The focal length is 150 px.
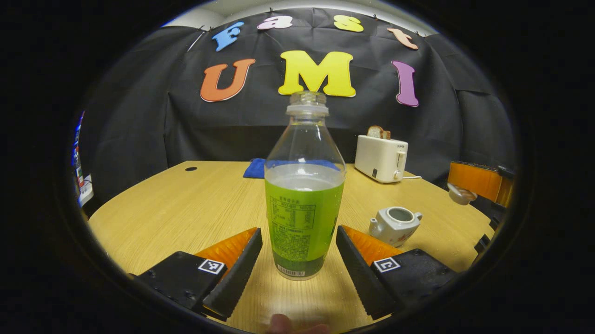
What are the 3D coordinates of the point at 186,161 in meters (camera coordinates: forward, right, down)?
(0.602, -0.574, -0.045)

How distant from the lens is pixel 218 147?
0.605 meters

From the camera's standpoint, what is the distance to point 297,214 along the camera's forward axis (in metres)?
0.092

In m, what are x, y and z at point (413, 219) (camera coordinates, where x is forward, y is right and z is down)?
(0.140, 0.155, 0.076)

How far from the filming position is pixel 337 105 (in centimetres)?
52.9

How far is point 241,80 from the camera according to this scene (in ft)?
1.688

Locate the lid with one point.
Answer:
[461, 193]

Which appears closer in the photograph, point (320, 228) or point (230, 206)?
point (320, 228)

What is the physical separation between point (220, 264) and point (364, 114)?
0.660 m

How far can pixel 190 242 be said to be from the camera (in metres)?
0.150

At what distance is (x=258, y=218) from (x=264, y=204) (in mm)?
54

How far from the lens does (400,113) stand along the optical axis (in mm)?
518

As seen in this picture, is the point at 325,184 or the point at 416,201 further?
the point at 416,201

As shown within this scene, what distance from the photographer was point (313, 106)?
9.0cm

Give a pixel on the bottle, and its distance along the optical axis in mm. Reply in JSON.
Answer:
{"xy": [304, 194], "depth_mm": 88}

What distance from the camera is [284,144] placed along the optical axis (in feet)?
0.321

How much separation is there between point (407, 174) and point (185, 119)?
1.093 meters

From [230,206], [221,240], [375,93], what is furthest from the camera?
[375,93]

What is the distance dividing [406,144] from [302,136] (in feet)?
1.433
